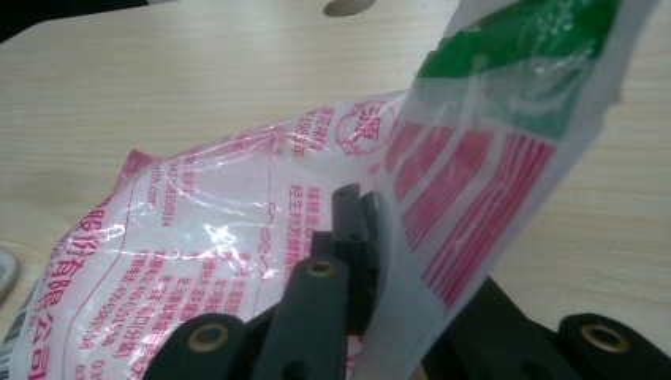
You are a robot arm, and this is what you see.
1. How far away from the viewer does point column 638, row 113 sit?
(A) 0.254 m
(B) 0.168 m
(B) 0.168 m
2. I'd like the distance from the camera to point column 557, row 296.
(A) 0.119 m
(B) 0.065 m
(A) 0.119 m
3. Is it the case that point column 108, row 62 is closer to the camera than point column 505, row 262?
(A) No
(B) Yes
(A) No
